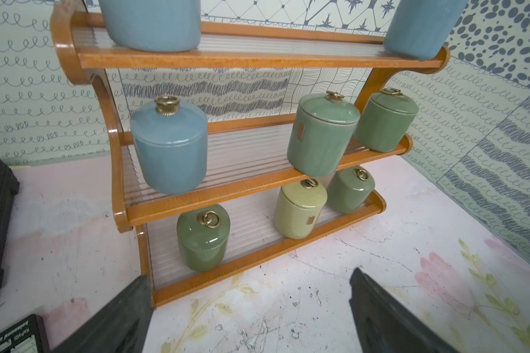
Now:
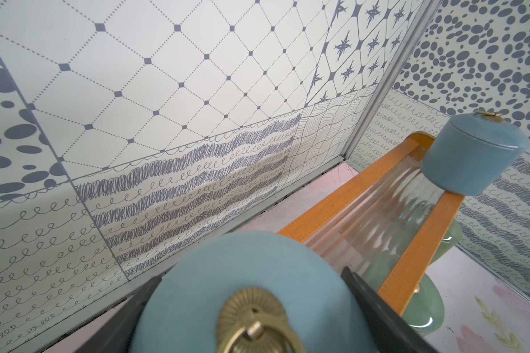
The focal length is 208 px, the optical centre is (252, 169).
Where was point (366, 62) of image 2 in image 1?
out of view
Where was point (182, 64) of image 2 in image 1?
out of view
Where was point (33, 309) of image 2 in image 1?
[71, 126]
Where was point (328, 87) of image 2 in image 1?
[331, 11]
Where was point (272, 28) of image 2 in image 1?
out of view
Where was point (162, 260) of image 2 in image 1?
hidden
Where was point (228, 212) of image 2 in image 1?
[227, 119]
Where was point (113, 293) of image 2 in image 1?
hidden
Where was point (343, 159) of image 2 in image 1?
hidden
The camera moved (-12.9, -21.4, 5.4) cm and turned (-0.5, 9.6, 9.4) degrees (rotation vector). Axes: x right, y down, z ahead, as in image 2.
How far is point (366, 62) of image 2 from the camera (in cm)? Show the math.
Same point in image 1: out of view, so can't triangulate
Depth by eye ≈ 52.1 cm
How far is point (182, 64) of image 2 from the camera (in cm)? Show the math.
Same point in image 1: out of view, so can't triangulate
Depth by eye ≈ 23.5 cm
